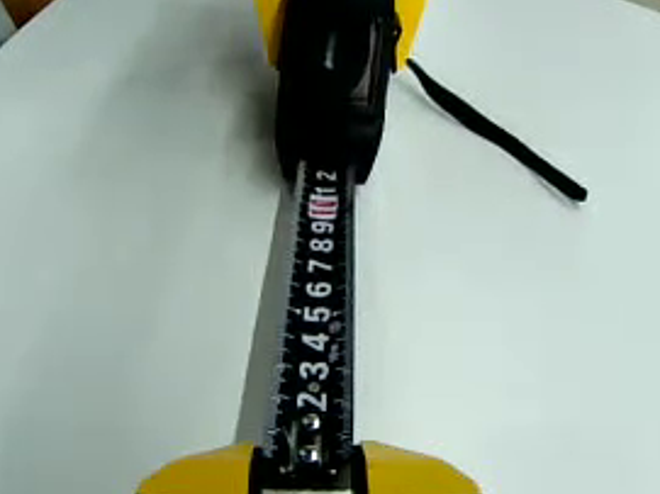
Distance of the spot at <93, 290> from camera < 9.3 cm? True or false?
False.

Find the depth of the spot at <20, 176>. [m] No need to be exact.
0.21 m.

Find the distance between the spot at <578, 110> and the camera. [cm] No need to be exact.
31 cm.

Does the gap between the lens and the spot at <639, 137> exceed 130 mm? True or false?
True.

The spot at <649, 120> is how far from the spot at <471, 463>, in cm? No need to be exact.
30 cm.

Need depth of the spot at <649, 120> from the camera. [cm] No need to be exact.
32 cm.

